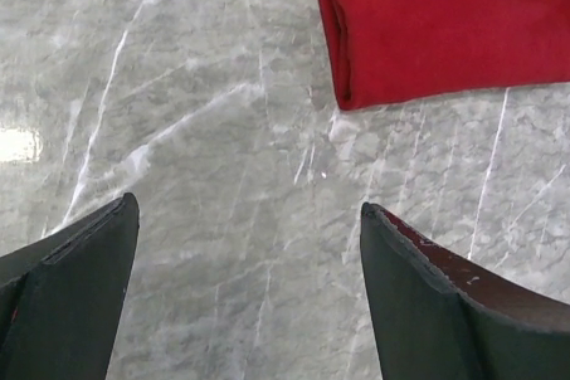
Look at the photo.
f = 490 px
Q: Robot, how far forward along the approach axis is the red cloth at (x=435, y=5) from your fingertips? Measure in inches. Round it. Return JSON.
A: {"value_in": 9}
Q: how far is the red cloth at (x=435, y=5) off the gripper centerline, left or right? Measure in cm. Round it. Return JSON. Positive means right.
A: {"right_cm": 13}
